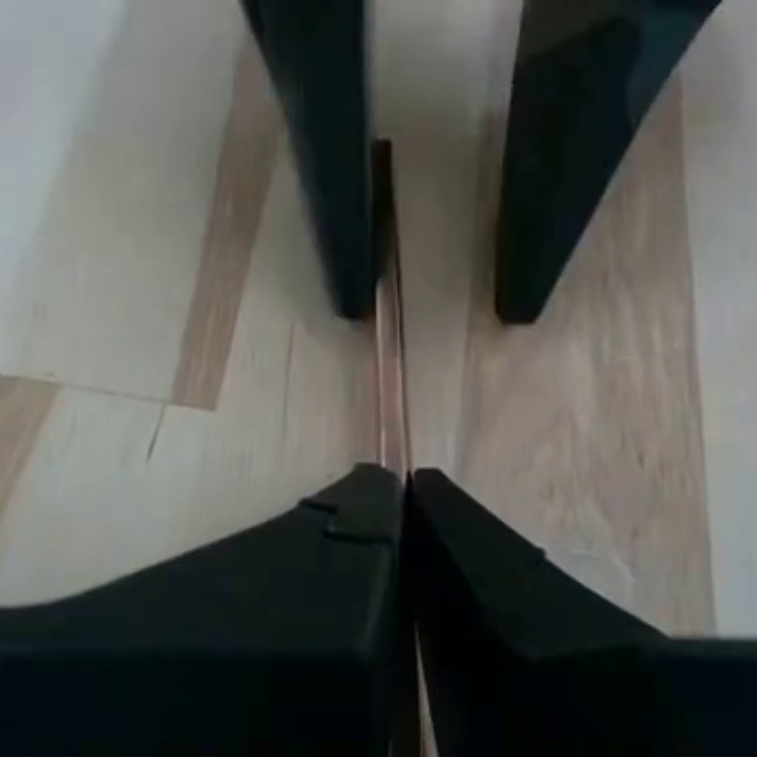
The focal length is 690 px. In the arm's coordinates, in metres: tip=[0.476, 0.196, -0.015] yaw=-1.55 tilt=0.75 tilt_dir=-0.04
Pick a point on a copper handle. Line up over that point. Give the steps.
Copper handle: at (387, 400)
Spot straight below the gripper: (402, 499)
Error right in the picture ≈ -0.003 m
Error up in the picture ≈ 0.016 m
Picture right, in the arm's axes = (cos(yaw), sin(yaw)) = (cos(-1.55), sin(-1.55)) = (0.021, -1.000)
Picture up, in the arm's axes = (-sin(yaw), cos(yaw)) = (1.000, 0.021)
Move = error right · picture right + error up · picture up = -0.003 · (0.021, -1.000) + 0.016 · (1.000, 0.021) = (0.016, 0.003) m
Target = tip + move = (0.476, 0.196) + (0.016, 0.003) = (0.492, 0.199) m
Distance to move = √(0.016² + 0.003²) = 0.016 m
Lined up already (within 0.02 m)? 0.016 < 0.02, so yes
